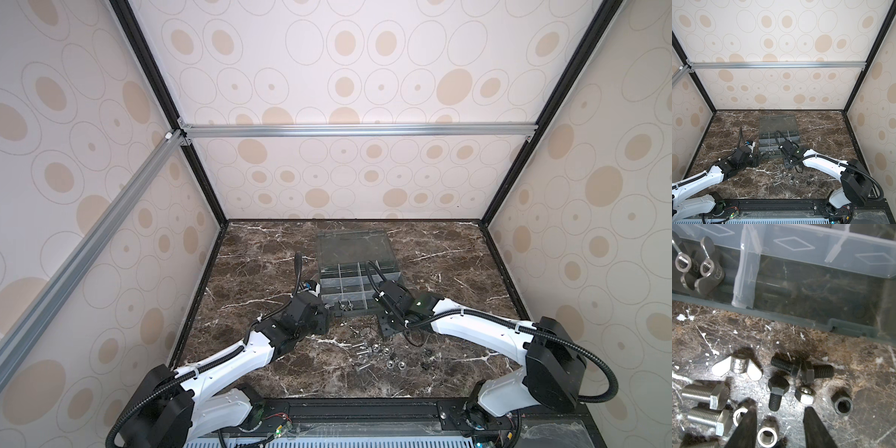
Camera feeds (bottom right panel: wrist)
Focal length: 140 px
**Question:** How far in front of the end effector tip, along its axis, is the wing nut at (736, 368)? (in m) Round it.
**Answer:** 0.06 m more.

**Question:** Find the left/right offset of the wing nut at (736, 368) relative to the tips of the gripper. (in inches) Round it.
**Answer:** It's 2 in to the left.

